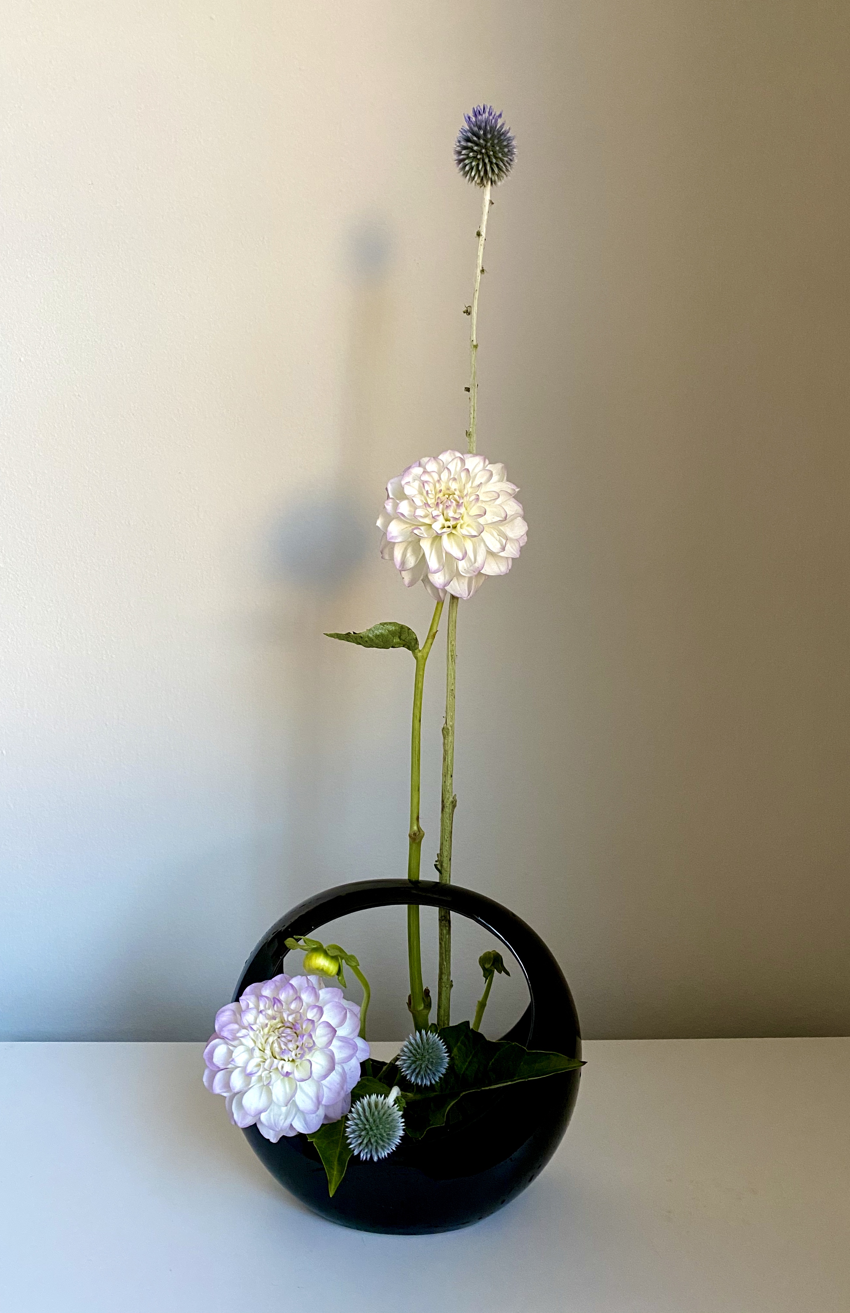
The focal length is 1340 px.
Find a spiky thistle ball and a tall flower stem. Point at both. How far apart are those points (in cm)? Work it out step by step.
Spiky thistle ball: pixel (485, 147), depth ≈ 81.6 cm
Tall flower stem: pixel (450, 642), depth ≈ 80.8 cm
Gap across the image ≈ 30.2 cm
Depth gap = 81.6 - 80.8 = 0.8 cm
Straight-line distance = sqrt(gap across the image^2 + depth gap^2) = sqrt(30.2^2 + 0.8^2) = 30.2 cm
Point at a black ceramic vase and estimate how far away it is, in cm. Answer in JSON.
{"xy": [486, 1127], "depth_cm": 71.0}
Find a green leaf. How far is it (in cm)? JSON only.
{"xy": [477, 1074], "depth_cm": 73.0}
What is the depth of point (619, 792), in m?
0.990
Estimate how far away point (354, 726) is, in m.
0.972
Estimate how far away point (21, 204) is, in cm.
93.3
